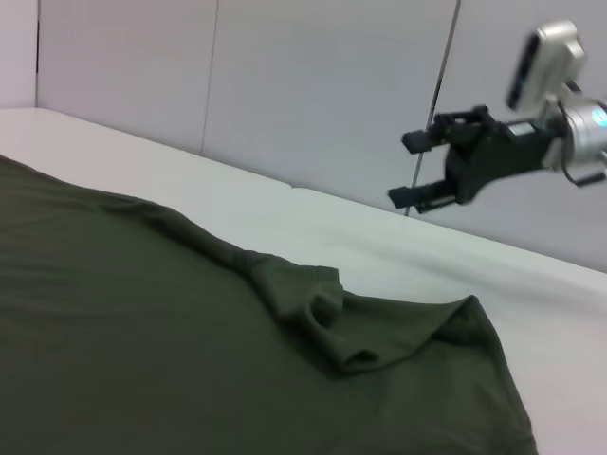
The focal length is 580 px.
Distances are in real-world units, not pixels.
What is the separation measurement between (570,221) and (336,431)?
0.551m

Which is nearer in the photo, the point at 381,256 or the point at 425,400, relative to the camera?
the point at 425,400

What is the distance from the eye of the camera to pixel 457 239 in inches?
31.24

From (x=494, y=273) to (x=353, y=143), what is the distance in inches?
11.92

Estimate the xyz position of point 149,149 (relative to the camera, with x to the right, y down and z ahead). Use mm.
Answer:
(-250, -139, 982)

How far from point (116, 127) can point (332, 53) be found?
444mm

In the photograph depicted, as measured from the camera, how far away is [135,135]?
1055mm

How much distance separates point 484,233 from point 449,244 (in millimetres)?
85

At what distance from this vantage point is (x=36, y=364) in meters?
0.372

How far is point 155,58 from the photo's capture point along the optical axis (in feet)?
3.267

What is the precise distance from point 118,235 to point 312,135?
401 millimetres

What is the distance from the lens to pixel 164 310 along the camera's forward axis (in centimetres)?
46.4

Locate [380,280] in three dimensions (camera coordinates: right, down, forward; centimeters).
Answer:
(8.8, 5.1, 60.8)

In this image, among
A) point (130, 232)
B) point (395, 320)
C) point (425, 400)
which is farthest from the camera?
point (130, 232)

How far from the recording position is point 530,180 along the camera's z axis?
0.782m

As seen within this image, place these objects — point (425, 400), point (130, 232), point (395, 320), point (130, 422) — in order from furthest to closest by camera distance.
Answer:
point (130, 232)
point (395, 320)
point (425, 400)
point (130, 422)

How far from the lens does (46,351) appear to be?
1.270 feet

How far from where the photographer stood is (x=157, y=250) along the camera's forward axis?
57.8 cm

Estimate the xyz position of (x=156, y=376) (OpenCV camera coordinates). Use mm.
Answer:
(-92, 95, 380)

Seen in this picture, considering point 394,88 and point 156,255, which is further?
point 394,88

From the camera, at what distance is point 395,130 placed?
33.25 inches

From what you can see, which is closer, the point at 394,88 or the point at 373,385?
the point at 373,385

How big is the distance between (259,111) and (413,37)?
267 mm
